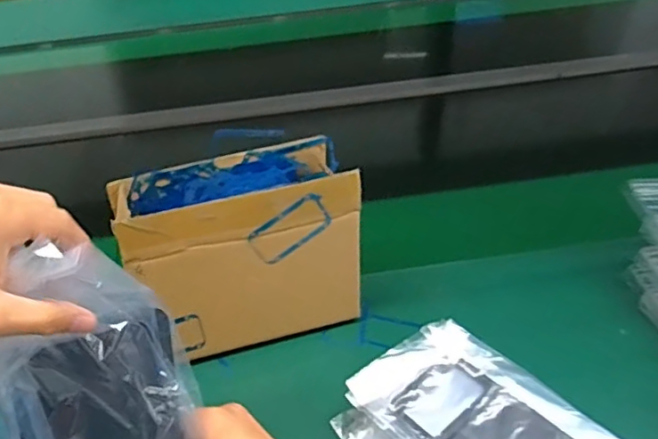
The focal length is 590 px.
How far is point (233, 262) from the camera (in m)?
0.46
